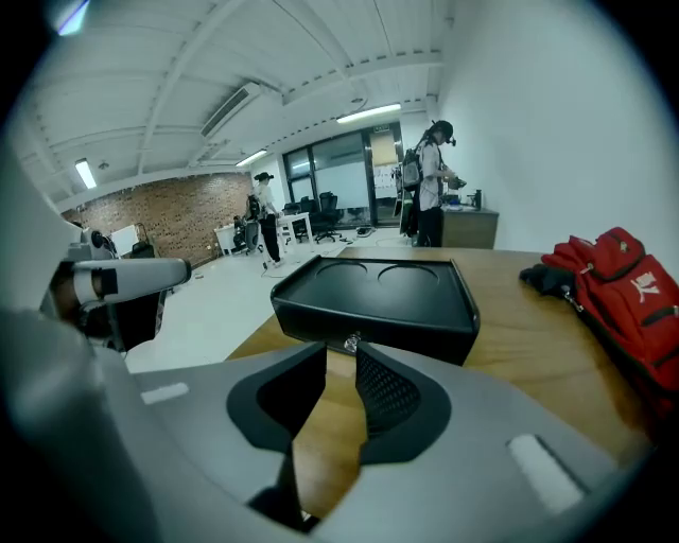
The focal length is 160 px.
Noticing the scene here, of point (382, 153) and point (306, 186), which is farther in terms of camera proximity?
point (306, 186)

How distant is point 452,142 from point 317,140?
3.65 m

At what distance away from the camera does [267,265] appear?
2638mm

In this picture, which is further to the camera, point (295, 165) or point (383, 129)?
point (295, 165)

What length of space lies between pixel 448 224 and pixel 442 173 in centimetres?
45.4

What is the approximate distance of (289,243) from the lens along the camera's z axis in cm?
363.0

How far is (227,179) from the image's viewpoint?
3.86 meters

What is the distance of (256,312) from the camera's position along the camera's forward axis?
4.999 ft

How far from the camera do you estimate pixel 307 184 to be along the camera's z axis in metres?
4.12

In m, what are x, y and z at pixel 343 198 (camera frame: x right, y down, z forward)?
(0.047, -1.792, 4.005)

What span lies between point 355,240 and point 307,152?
289.8 centimetres

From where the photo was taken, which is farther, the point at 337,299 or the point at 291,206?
the point at 291,206

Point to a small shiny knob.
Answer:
(350, 344)

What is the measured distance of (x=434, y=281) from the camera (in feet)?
0.64

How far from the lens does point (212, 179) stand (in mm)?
3506

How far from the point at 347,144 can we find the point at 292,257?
3.04m

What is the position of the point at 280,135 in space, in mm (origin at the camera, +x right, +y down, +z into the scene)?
(-1486, -3238, 3143)

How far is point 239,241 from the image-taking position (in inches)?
149.81
